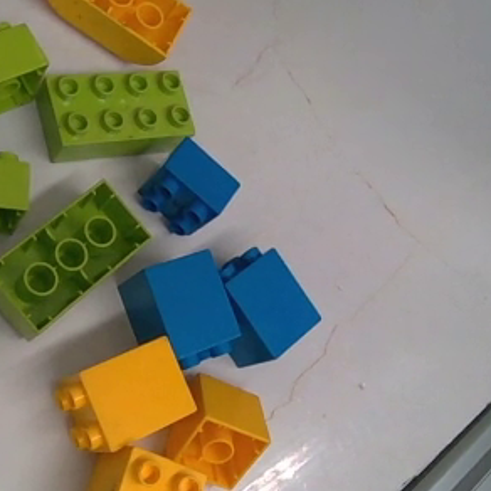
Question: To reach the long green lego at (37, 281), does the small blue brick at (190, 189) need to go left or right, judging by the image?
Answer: left

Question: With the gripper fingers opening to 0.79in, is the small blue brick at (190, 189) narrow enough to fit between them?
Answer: no

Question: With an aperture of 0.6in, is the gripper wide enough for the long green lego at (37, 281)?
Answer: no

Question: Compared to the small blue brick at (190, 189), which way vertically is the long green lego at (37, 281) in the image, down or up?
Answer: down

